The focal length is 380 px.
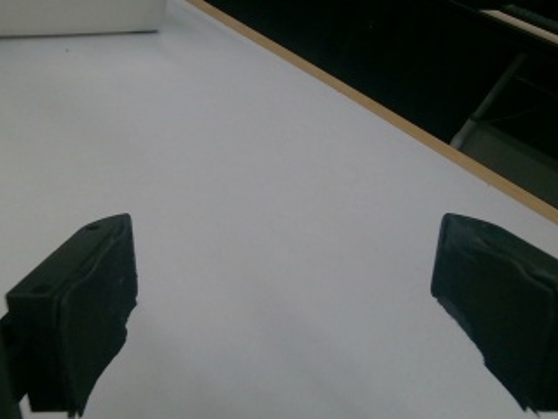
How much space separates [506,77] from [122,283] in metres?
1.707

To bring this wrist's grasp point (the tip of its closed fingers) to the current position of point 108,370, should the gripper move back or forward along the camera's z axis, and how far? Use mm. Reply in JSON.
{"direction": "forward", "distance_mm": 37}

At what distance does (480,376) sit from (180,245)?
0.595ft

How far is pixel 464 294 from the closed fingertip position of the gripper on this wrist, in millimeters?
50

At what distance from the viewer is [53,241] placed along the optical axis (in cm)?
18.5

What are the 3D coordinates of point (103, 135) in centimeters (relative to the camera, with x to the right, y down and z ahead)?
(-12.5, -5.3, 26.2)

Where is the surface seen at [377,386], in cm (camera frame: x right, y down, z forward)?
(4.8, 8.7, 18.9)

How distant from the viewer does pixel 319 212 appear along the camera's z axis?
28.0cm

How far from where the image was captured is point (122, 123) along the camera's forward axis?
0.281m

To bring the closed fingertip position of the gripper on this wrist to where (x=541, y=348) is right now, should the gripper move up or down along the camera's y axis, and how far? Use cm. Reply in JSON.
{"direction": "down", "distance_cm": 1.8}

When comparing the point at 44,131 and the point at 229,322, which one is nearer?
the point at 229,322

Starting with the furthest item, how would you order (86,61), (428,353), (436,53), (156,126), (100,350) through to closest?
(436,53)
(86,61)
(156,126)
(428,353)
(100,350)

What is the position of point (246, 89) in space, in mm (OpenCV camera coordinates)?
(-34, -125, 396)

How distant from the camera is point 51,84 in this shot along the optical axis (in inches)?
11.32

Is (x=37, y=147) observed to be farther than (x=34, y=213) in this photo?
Yes

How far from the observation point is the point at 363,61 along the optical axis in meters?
1.607

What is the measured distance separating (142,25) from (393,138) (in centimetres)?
30.5

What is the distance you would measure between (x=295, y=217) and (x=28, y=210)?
16.3 centimetres

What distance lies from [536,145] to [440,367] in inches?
65.95

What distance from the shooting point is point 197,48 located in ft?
1.442

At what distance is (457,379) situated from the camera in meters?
0.209

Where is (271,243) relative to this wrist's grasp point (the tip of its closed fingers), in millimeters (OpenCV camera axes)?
(-5, 15, 126)

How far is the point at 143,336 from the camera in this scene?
6.55 inches

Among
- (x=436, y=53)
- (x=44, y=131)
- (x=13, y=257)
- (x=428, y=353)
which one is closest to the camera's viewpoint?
(x=13, y=257)

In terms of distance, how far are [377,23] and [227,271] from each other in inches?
60.99

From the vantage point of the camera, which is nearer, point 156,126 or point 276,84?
point 156,126

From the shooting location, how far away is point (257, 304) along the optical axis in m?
0.201
